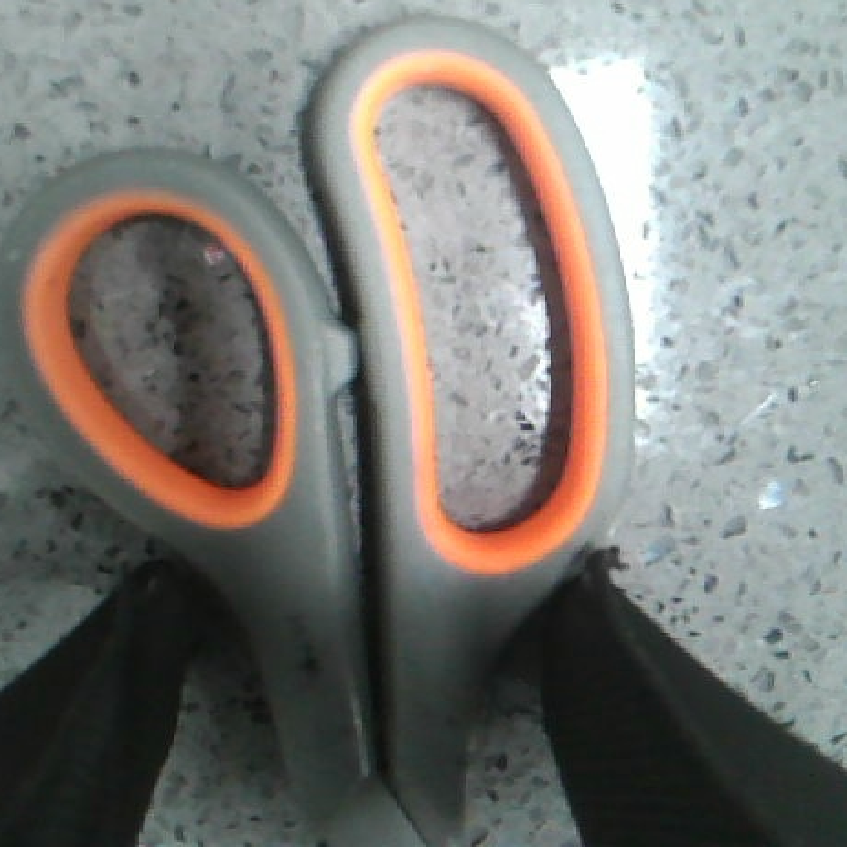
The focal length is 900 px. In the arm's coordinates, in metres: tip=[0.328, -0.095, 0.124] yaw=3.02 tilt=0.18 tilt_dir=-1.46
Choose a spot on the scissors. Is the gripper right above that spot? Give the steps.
Scissors: pixel (377, 664)
Spot straight below the gripper: (365, 627)
Error right in the picture ≈ 0.002 m
Error up in the picture ≈ -0.005 m
Picture right, in the arm's axes = (cos(yaw), sin(yaw)) = (cos(3.02), sin(3.02)) = (-0.993, 0.121)
Picture up, in the arm's axes = (-sin(yaw), cos(yaw)) = (-0.121, -0.993)
Move = error right · picture right + error up · picture up = 0.002 · (-0.993, 0.121) + (-0.005) · (-0.121, -0.993) = (-0.001, 0.005) m
Target = tip + move = (0.328, -0.095) + (-0.001, 0.005) = (0.327, -0.090) m
Length of the move = √((-0.001)² + 0.005²) = 0.005 m
Lined up (within 0.02 m)? 0.005 < 0.02, so yes
